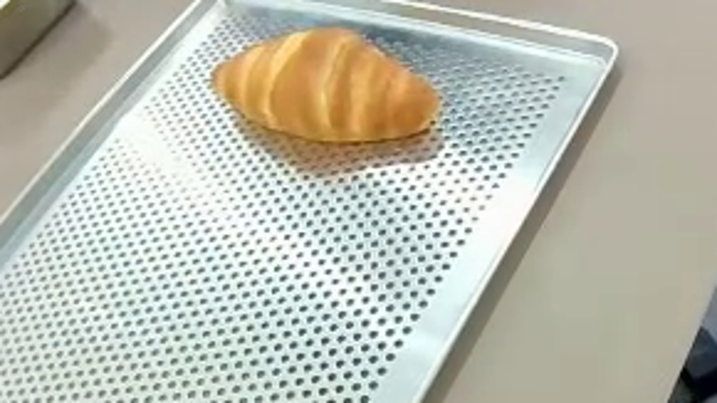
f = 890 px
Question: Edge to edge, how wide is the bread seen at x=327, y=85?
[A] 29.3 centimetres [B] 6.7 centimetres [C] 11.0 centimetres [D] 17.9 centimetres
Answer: B

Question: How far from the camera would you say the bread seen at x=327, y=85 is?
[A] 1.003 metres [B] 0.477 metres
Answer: B

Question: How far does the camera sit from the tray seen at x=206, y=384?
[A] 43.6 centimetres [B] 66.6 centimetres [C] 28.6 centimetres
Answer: A

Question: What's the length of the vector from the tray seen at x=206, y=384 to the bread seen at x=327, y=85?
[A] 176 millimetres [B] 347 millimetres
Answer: A

